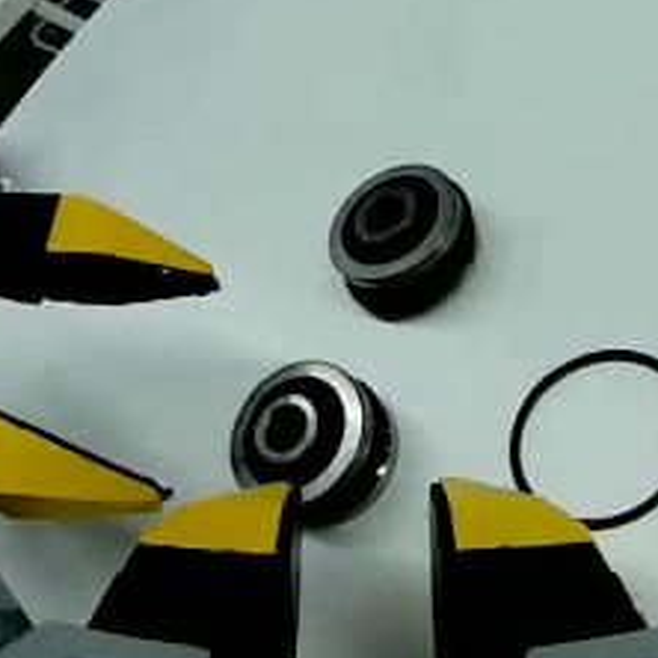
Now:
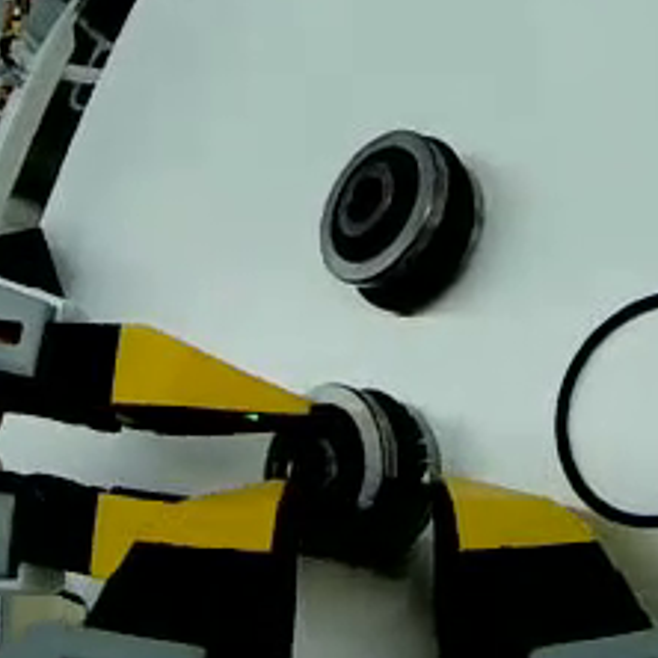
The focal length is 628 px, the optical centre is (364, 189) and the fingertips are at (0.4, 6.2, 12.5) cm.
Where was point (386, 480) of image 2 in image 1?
[353, 465]
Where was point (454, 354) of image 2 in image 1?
[426, 362]
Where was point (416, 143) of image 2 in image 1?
[439, 180]
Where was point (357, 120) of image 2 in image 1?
[371, 142]
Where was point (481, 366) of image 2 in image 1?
[448, 377]
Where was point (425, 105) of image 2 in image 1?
[440, 148]
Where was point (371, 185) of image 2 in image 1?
[394, 203]
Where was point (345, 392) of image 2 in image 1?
[335, 370]
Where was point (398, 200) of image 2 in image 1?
[416, 223]
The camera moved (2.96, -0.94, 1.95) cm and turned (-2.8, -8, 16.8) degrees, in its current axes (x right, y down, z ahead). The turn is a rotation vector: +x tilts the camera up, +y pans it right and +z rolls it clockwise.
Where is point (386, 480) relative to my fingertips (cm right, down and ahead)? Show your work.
Same point in image 1: (353, 465)
Lens distortion: large, but it has little effect on this depth
Without the rotation = (353, 465) rotated by (2.8, 8, -16.8) degrees = (515, 412)
Parallax in x = 515 - 386 = 129 px
Pixels from centre = 515 - 364 = 151 px
Depth = (focal length · move right - pixels from centre · move ahead) / parallax = (628 · 2.96 - 151 · 1.95) / 129 = (1858.88 - 294.45) / 129 = 1564.43 / 129 = 12.1 cm
Right of the camera ≈ 0.5 cm
Down from the camera ≈ 6.0 cm
From the fingertips = (right, down, depth) - fingertips = (0.5, 6.0, 12.1) - (0.4, 6.2, 12.5) = (0.1, -0.2, -0.4) cm
Between the fingers? yes
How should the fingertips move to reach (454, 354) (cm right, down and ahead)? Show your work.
Same point in image 1: (426, 362)
Lens distortion: small
Without the rotation = (426, 362) rotated by (2.8, 8, -16.8) degrees = (558, 296)
Parallax in x = 558 - 454 = 104 px
Pixels from centre = 558 - 364 = 194 px
Depth = (focal length · move right - pixels from centre · move ahead) / parallax = (628 · 2.96 - 194 · 1.95) / 104 = (1858.88 - 378.3) / 104 = 1480.58 / 104 = 14.2 cm
Right of the camera = (x - centre x) · depth / focal length = (454 - 364) · 14.2 / 628 = 2.0 cm
Down from the camera = (y - centre y) · depth / focal length = (354 - 189) · 14.2 / 628 = 3.7 cm
From the fingertips = (right, down, depth) - fingertips = (2.0, 3.7, 14.2) - (0.4, 6.2, 12.5) = (1.6, -2.5, 1.7) cm
Between the fingers? no
